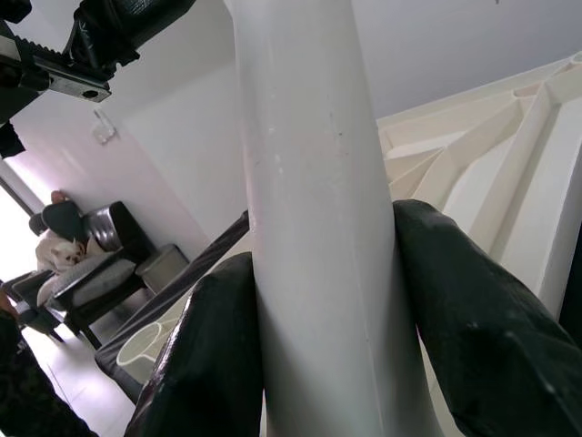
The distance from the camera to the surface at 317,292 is 71mm.
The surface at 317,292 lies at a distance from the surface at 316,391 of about 18mm.
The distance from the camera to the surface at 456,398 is 60mm.
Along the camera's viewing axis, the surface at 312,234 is 73mm out.
